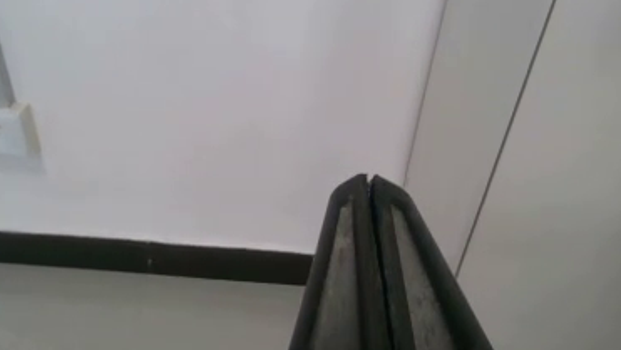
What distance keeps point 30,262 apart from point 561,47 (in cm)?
89.6

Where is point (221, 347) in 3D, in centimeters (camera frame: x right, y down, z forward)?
(-14.7, 28.5, 87.7)

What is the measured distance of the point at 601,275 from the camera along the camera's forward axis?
62.3 cm

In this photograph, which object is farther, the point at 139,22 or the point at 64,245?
the point at 64,245

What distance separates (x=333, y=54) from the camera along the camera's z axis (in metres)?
0.777

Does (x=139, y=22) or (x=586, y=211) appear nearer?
(x=586, y=211)

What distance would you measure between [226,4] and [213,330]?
515mm

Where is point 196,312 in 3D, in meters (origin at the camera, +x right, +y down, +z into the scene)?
(-0.196, 0.237, 0.922)

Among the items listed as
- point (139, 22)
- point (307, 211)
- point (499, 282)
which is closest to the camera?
point (499, 282)

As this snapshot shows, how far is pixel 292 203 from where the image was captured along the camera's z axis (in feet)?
2.993

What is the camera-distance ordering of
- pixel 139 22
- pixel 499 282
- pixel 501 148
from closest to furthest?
pixel 501 148 → pixel 499 282 → pixel 139 22

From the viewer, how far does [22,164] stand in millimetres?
863

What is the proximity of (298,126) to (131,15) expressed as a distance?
0.277 m

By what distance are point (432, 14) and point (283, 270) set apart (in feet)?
1.638

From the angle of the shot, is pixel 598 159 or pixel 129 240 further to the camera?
pixel 129 240

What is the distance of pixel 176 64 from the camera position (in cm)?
78.2

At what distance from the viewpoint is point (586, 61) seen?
0.471 metres

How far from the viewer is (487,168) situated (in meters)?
0.533

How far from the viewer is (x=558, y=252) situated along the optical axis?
1.966 feet

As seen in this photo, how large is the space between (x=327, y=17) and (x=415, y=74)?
0.498 feet

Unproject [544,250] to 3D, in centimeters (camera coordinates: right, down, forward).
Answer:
(26.4, 8.5, 59.7)

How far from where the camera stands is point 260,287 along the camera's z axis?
0.975 m

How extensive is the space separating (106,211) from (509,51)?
0.696m
